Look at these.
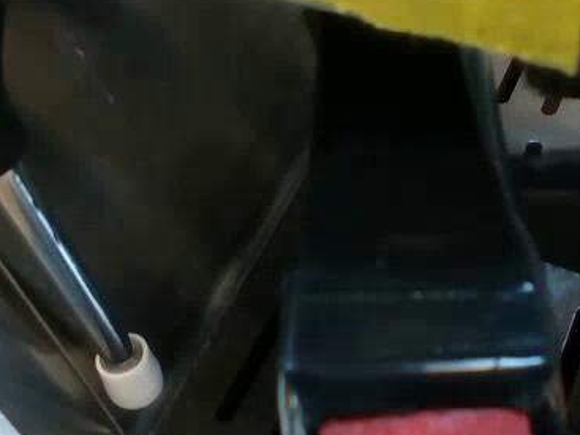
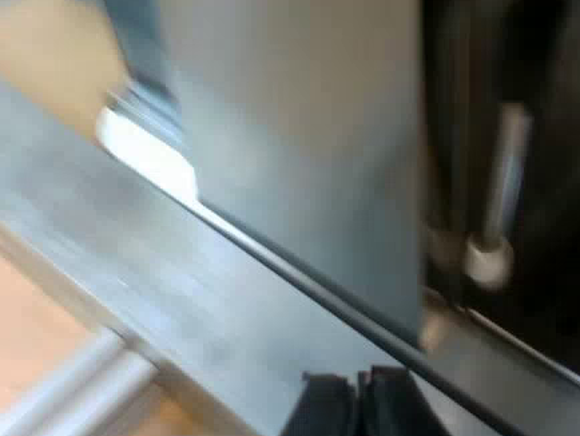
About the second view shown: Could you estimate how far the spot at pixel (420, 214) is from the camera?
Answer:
Approximately 23.8 centimetres.
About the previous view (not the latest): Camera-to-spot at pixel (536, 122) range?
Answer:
That's 30.0 centimetres.
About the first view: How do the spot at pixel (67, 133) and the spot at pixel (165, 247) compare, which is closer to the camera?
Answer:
It looks like the spot at pixel (67, 133) is nearer.
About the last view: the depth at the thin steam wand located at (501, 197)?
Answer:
It's about 23.4 centimetres away.
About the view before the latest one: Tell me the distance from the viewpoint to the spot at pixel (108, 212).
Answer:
I'd say 21.2 centimetres.
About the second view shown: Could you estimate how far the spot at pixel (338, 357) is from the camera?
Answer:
That's 28.9 centimetres.
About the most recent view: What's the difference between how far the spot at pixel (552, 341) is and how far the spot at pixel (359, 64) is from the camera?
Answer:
It's 6.6 centimetres farther away.
